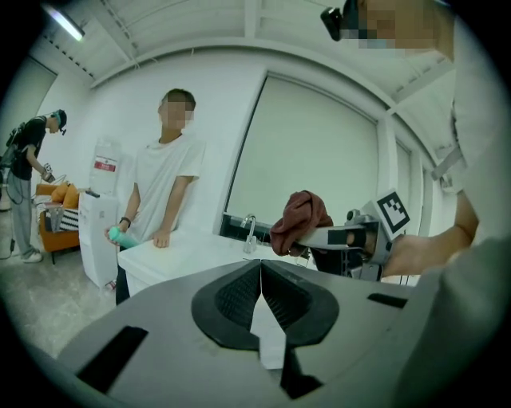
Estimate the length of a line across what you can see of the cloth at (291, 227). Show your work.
Actual size ~ 9.9 cm
Edge pixels: (271, 245), (322, 201)
Size in the image = sqrt((322 - 271)**2 + (245 - 201)**2) = 67 px
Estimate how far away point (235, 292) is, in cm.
7.0
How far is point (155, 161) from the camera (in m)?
0.516
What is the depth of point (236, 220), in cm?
97.4
